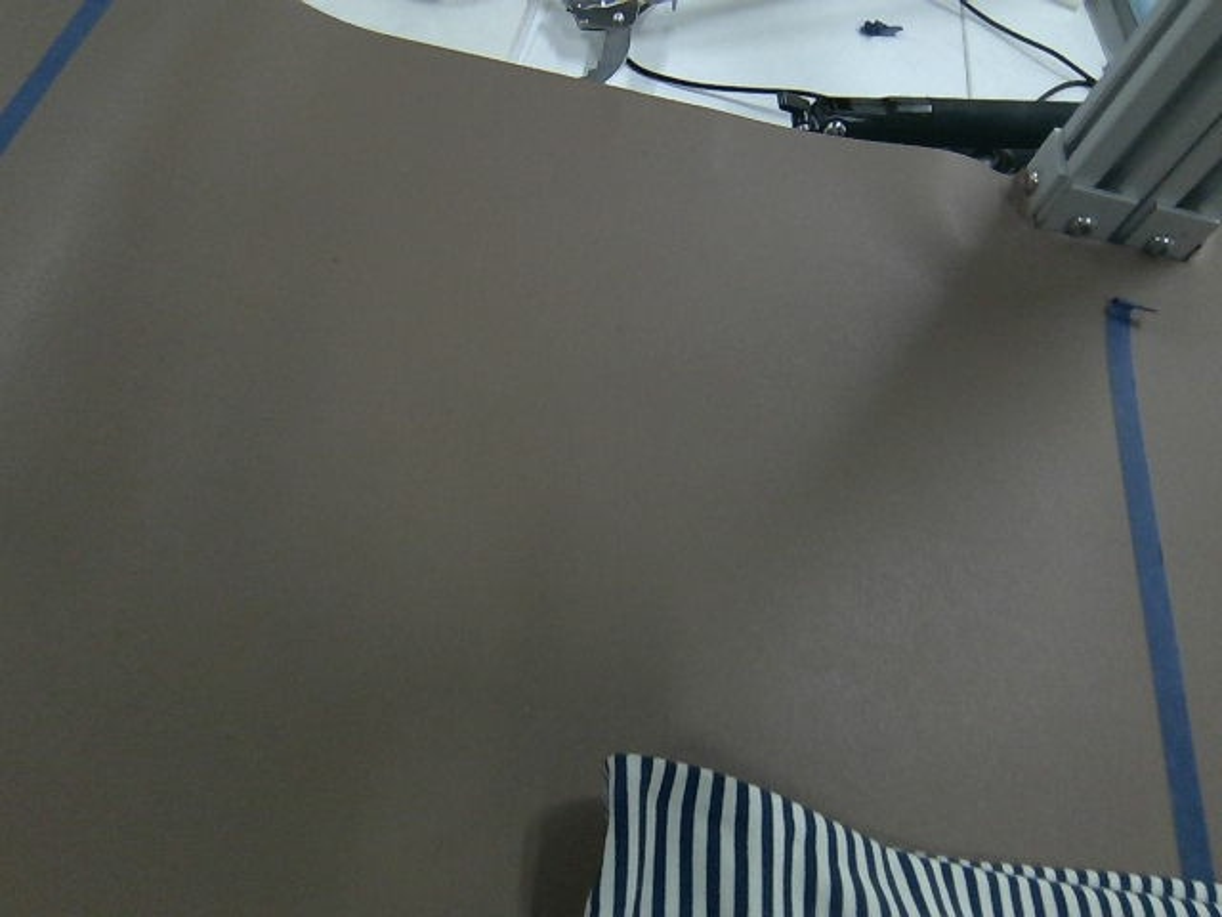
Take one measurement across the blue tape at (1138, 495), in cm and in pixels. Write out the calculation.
Real size ~ 21.4 cm
Edge pixels: (1126, 303), (1189, 876)
Apparent size = sqrt((1189 - 1126)**2 + (876 - 303)**2) = 576 px
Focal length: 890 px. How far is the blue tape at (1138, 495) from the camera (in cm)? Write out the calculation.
Depth = focal length * real size / apparent size = 890 * 21.4 / 576 = 33.1 cm
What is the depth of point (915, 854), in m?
0.255
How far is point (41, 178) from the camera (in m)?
0.316
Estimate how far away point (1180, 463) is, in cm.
33.0
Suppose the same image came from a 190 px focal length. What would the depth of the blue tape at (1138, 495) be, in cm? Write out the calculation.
Depth = focal length * real size / apparent size = 190 * 21.4 / 576 = 7.1 cm
